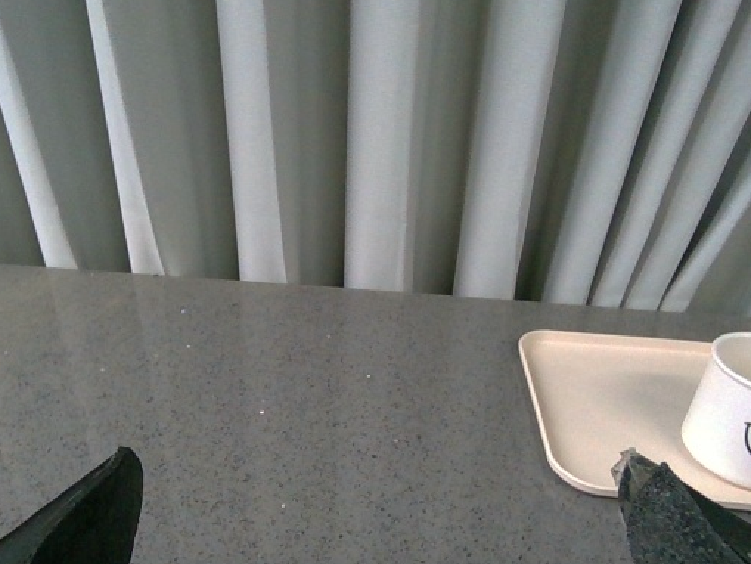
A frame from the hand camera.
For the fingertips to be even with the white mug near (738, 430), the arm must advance 24 centimetres.
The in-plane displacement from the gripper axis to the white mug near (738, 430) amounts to 28 centimetres right and 18 centimetres down.
